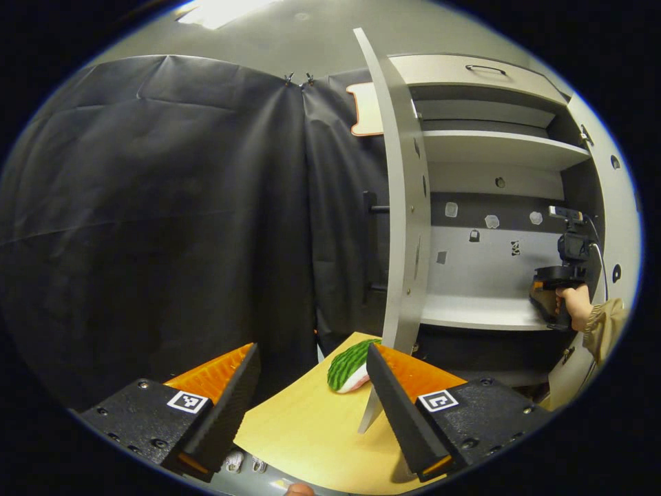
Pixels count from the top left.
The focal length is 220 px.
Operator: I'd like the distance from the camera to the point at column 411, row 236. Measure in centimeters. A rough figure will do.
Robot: Close to 22 centimeters.
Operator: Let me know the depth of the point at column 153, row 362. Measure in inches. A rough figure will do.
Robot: Close to 14 inches.
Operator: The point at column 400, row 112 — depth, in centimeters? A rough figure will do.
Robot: Around 20 centimeters.
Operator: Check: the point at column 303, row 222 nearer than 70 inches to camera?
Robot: yep
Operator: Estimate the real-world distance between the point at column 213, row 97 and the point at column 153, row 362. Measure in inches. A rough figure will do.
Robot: Approximately 34 inches.
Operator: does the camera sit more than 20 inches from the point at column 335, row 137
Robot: yep
